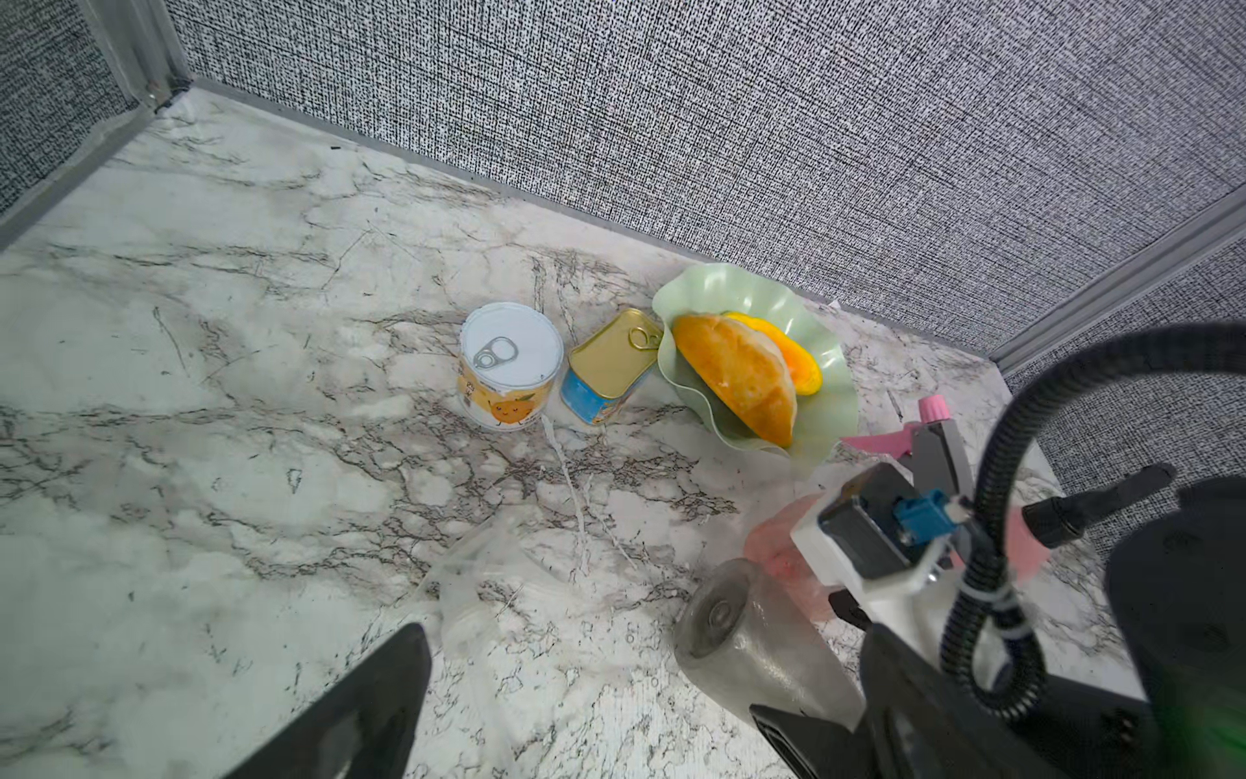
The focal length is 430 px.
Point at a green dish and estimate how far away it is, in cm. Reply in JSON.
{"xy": [720, 287], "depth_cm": 47.6}
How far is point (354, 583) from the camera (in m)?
0.26
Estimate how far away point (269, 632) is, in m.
0.23
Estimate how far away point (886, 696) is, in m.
0.08
